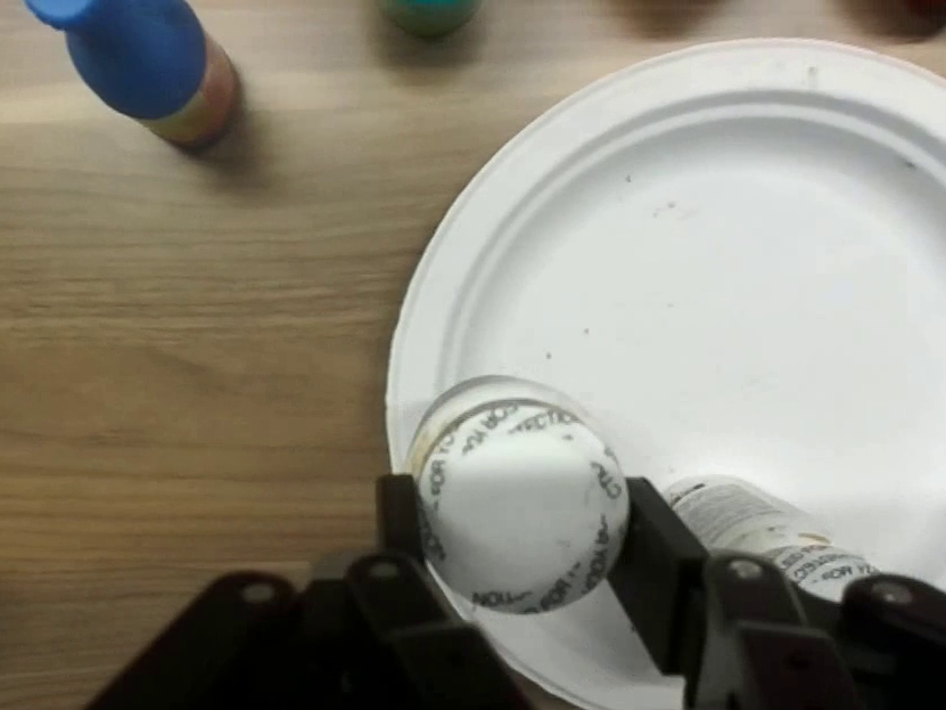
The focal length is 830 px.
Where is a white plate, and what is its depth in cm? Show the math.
Position in the image: (763, 249)
Edge pixels: (726, 472), (832, 45)
Span in pixels = √((832 − 726)² + (472 − 45)²) = 440 px
Physical span ≈ 13.3 cm
Depth = focal length × physical span / span in pixels = 830 × 13.3 / 440 = 25.1 cm
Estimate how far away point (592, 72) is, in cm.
26.6
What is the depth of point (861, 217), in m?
0.266
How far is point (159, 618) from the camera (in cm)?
30.3
